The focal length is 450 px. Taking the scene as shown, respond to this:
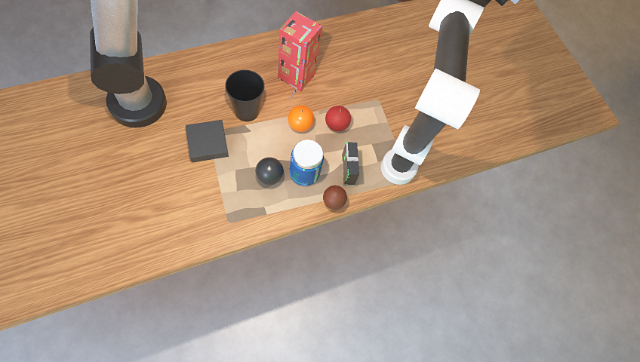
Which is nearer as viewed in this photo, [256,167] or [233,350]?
[256,167]

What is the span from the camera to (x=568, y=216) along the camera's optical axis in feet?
5.983

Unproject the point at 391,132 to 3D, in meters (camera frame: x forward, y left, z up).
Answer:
(1.183, -0.186, 0.127)

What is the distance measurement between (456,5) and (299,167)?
0.455 metres

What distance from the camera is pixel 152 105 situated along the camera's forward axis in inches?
43.34

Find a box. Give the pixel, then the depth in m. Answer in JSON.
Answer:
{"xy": [350, 164], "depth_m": 1.058}

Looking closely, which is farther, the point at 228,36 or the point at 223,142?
the point at 228,36

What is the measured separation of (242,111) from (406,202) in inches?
35.18

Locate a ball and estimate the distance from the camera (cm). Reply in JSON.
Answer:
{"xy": [269, 171], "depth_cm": 103.2}

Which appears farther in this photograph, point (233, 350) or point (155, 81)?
point (233, 350)

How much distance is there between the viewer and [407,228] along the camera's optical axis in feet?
5.672

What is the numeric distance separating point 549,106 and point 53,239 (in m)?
1.297

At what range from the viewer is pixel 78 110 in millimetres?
1113

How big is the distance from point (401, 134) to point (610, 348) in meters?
1.278

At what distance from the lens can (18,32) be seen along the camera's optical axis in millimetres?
1900

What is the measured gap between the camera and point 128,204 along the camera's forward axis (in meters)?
1.031

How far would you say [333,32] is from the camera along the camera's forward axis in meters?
1.301

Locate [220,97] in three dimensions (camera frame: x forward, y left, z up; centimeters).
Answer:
(117.2, 25.6, 21.5)

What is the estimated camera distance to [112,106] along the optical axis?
1.088 m
